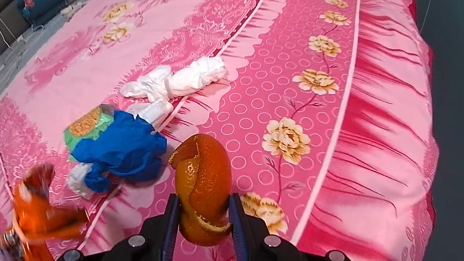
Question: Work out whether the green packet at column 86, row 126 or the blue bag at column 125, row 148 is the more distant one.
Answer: I think the green packet.

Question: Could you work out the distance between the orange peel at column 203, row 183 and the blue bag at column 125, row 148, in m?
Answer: roughly 0.112m

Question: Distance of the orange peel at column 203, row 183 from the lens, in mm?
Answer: 115mm from the camera.

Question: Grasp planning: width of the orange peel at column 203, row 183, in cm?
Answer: Close to 3.1cm.

